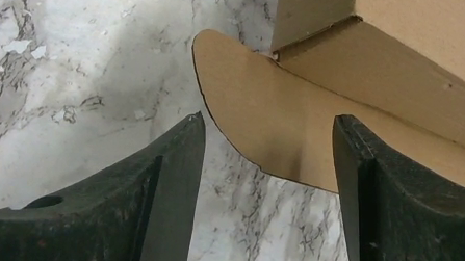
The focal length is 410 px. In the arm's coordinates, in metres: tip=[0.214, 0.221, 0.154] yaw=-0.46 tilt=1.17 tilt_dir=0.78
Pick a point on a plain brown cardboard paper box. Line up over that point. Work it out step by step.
Plain brown cardboard paper box: pixel (413, 48)
Spot straight below the gripper: (256, 122)
Gap right in the image ~ 0.040 m
Gap up in the image ~ 0.027 m
Image right, in the arm's axes = (cos(yaw), sin(yaw)) = (cos(-0.46), sin(-0.46)) = (0.896, -0.444)
Image up, in the arm's axes = (-sin(yaw), cos(yaw)) = (0.444, 0.896)
Move = gap right * image right + gap up * image up = 0.040 * (0.896, -0.444) + 0.027 * (0.444, 0.896) = (0.048, 0.006) m
Goal = tip + move = (0.214, 0.221) + (0.048, 0.006) = (0.262, 0.227) m
Length of the move = sqrt(0.048**2 + 0.006**2) = 0.048 m
Lined up already (within 0.02 m)? 0.048 >= 0.02, so no
